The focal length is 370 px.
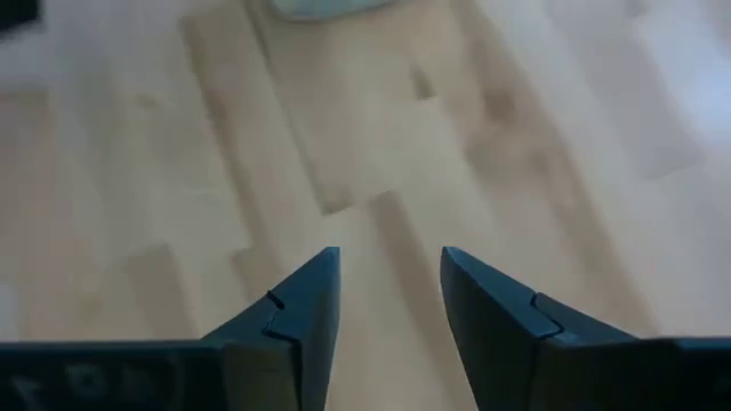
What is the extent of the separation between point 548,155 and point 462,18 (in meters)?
0.101

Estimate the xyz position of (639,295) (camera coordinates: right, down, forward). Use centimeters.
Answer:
(15.0, 5.0, 20.1)

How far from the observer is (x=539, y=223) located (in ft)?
0.686

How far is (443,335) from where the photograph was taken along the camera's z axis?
0.199m

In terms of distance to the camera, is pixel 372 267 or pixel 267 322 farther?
pixel 372 267

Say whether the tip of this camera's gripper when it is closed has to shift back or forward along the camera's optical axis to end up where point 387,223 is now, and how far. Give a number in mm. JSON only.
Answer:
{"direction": "forward", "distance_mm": 101}

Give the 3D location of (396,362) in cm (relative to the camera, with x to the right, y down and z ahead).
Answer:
(1.8, 8.4, 19.7)

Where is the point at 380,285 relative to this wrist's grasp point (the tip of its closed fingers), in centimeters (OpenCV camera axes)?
(-0.1, 2.6, 9.5)

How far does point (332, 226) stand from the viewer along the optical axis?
0.210 meters

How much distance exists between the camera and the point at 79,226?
0.212 m

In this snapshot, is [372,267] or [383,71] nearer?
[372,267]

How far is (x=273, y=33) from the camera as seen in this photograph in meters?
0.232

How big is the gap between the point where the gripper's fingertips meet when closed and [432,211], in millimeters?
107

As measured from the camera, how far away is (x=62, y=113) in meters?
0.224

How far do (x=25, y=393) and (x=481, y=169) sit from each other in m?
0.209

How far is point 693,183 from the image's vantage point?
211 mm

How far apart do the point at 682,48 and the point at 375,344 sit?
25.6 cm

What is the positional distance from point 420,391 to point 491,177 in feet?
0.403

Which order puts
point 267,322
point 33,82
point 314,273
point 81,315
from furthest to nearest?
point 33,82
point 81,315
point 314,273
point 267,322

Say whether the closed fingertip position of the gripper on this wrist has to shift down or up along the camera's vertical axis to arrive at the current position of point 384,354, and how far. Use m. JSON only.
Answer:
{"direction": "down", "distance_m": 0.062}

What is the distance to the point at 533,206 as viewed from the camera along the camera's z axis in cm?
21.1

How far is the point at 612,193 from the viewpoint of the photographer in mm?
211

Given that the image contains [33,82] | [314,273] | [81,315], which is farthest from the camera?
[33,82]

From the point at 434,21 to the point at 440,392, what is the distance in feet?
0.710

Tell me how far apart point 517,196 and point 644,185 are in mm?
74

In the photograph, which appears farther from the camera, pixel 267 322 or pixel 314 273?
pixel 314 273

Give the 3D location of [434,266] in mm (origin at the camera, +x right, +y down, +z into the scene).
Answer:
(39, 35, 206)
